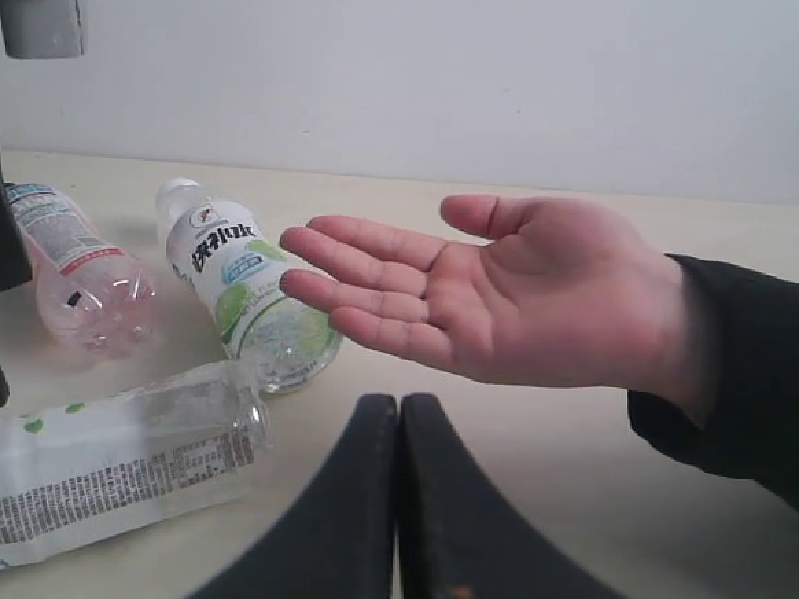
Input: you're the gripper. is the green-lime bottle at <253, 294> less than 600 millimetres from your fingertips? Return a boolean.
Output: true
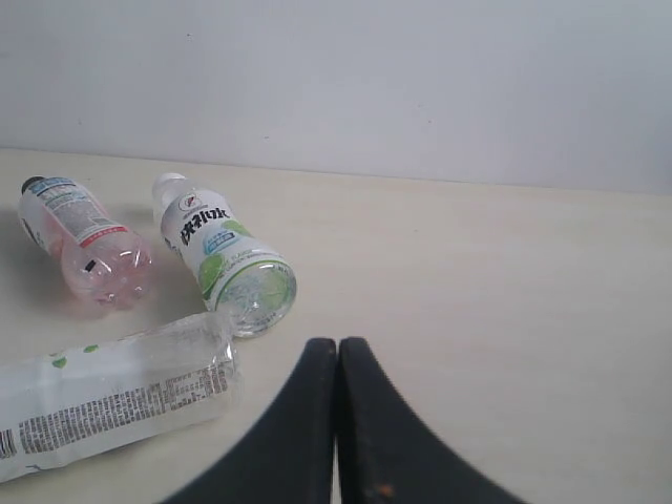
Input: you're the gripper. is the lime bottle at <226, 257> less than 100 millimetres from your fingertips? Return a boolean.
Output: false
